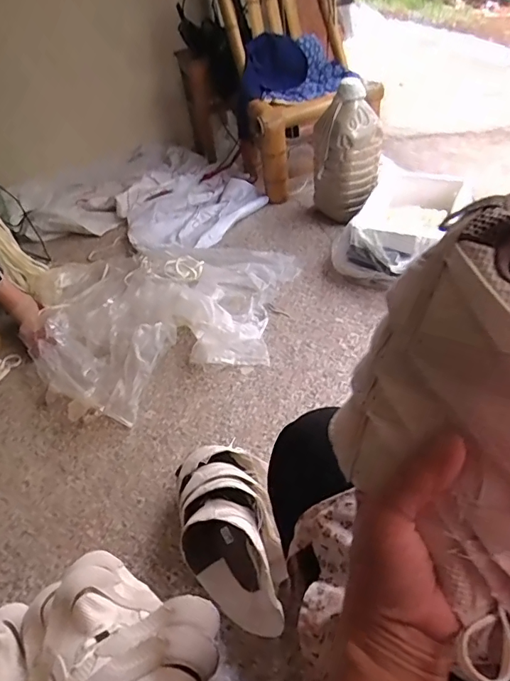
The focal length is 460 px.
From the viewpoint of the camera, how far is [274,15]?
5.329ft

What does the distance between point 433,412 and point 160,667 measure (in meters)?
0.436

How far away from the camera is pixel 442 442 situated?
224 mm

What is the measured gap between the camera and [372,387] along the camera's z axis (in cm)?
25.9

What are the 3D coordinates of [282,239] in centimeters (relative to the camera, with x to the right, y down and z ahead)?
(9.6, -35.2, 159.9)

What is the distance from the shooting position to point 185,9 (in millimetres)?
1727

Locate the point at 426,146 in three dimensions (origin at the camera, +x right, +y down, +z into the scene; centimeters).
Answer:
(81.2, -91.6, 215.9)

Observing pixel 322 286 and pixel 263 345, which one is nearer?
pixel 263 345

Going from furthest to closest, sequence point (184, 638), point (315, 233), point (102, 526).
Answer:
point (315, 233)
point (102, 526)
point (184, 638)

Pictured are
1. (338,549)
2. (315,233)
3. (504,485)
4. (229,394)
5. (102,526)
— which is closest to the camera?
(504,485)

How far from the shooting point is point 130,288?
1337mm

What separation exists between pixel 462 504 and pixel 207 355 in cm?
93.4

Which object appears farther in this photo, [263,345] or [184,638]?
[263,345]

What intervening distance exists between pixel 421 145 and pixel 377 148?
2.591 feet

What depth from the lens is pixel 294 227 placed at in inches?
64.74

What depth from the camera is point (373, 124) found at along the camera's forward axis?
143.6 cm

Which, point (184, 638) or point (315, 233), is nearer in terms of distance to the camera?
point (184, 638)

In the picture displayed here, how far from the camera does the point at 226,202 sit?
1697mm

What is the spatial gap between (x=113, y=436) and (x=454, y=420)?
0.915 metres

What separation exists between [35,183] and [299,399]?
1.758 metres

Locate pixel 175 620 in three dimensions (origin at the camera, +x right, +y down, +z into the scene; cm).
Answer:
(-9.0, 31.6, 51.6)

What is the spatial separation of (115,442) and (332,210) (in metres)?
1.114

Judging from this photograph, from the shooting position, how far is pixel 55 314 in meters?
1.263
